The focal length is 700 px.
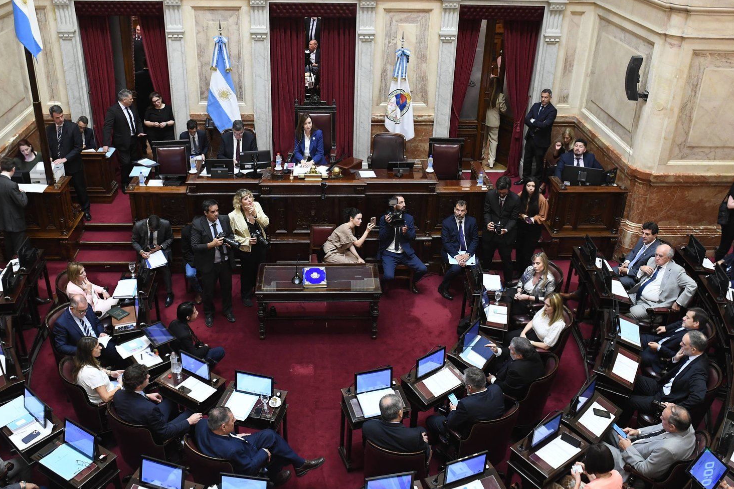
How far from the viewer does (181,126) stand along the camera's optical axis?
11205mm

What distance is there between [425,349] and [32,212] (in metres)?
5.40

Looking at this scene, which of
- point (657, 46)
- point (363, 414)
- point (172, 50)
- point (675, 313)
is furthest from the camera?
point (172, 50)

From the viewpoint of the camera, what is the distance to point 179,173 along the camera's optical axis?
978cm

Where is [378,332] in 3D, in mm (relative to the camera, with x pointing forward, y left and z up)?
(8375, -130, -1045)

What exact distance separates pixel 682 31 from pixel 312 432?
21.2 ft

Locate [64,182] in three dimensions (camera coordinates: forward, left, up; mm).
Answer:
(9133, 4001, 817)

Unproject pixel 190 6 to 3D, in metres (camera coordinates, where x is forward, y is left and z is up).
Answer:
(10.44, 2.68, 3.62)

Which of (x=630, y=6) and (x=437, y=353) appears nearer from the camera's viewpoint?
(x=437, y=353)

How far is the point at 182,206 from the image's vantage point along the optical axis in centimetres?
917

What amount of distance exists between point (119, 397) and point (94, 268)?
409cm

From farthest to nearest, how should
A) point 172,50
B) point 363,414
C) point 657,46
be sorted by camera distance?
point 172,50, point 657,46, point 363,414

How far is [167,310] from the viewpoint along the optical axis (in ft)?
28.4

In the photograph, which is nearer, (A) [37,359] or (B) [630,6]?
(A) [37,359]

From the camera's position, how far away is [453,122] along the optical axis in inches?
458

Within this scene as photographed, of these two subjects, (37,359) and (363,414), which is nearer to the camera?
(363,414)

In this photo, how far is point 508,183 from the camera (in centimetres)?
857

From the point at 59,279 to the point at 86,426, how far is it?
2246mm

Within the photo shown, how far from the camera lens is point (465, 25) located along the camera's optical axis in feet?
36.1

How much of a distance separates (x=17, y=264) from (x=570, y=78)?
8578 millimetres

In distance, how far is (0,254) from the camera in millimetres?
9178

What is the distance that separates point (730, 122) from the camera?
30.1 feet

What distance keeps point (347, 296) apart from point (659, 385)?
3320 millimetres
